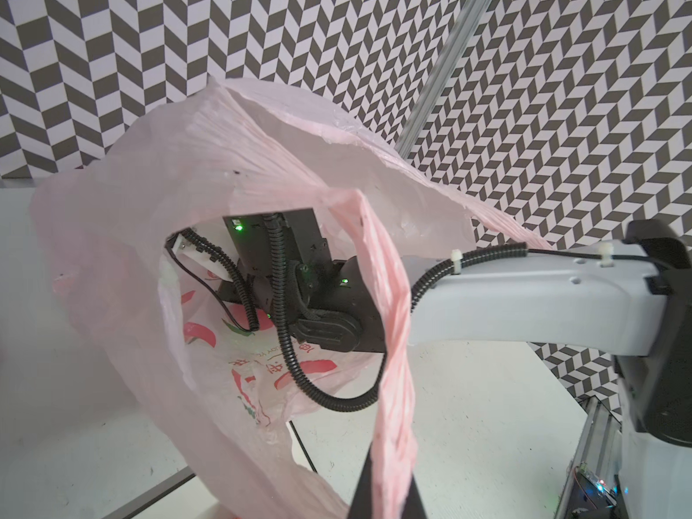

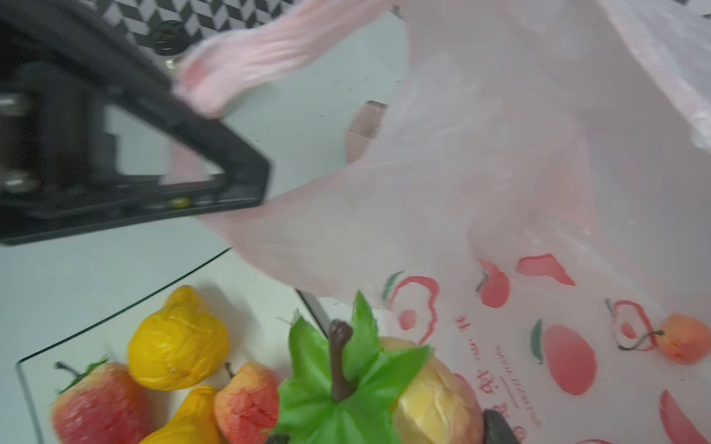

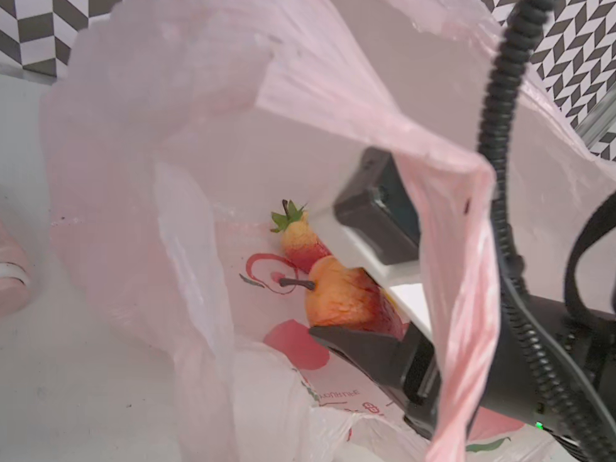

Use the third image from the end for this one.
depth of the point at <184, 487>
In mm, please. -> 265
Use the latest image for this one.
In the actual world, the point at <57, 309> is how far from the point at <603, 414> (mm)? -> 342
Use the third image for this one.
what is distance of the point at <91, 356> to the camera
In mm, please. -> 313
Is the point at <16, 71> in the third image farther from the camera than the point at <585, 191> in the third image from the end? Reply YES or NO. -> NO
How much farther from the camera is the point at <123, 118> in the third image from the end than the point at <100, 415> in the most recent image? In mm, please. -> 136
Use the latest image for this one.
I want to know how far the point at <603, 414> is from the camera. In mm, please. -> 123
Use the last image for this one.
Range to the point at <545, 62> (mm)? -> 592
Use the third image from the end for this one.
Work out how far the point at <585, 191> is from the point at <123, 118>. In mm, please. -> 764
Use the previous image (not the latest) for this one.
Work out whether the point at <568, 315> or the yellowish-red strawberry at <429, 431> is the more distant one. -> point at <568, 315>
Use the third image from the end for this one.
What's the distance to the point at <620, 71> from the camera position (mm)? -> 476
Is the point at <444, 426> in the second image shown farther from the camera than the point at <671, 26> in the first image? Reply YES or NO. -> NO
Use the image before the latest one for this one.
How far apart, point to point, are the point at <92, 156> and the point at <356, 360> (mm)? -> 106
